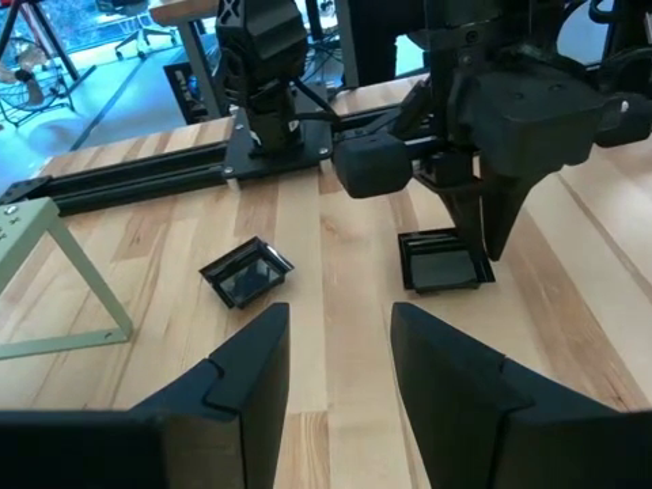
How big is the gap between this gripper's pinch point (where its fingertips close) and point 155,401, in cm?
5.7

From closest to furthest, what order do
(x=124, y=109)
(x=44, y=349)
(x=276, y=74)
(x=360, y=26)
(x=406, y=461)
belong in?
1. (x=406, y=461)
2. (x=44, y=349)
3. (x=276, y=74)
4. (x=360, y=26)
5. (x=124, y=109)

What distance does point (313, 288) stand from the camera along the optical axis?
357 mm

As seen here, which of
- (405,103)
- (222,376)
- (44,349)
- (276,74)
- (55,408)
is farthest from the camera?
(405,103)

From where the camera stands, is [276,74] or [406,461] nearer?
[406,461]

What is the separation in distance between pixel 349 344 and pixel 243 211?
0.209 meters

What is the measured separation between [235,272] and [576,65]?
0.902 feet

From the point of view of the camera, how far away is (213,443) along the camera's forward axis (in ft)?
0.152

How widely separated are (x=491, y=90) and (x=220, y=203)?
0.325 m

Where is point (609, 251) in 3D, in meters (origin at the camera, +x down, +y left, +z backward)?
(0.006, -0.206, -0.329)

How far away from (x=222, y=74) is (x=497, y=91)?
0.973ft

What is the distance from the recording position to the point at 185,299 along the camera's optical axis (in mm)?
376

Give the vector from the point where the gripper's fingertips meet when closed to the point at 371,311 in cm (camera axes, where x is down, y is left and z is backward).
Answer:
(3.0, -2.9, -21.8)

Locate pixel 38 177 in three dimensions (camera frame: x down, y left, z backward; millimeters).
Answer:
(-93, 396, -583)

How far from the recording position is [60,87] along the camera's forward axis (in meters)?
3.485

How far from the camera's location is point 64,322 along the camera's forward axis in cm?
38.3

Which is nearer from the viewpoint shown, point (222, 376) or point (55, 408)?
point (222, 376)

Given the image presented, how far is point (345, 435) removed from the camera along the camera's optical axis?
0.261 meters

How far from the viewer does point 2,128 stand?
11.255ft

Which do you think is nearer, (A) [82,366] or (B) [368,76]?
(A) [82,366]

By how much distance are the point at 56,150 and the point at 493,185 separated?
332.4cm

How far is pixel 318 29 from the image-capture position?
2813 mm

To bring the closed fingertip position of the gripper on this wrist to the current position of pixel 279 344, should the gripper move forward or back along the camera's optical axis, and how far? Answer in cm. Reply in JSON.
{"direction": "back", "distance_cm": 2.7}

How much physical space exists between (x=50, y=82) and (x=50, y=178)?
3704mm

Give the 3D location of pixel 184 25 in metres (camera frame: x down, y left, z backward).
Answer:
(-0.816, 0.529, -1.609)

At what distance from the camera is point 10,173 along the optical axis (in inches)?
108.98

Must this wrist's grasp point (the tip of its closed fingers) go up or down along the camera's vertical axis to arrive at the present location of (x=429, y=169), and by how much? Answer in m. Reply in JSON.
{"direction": "up", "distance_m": 0.067}
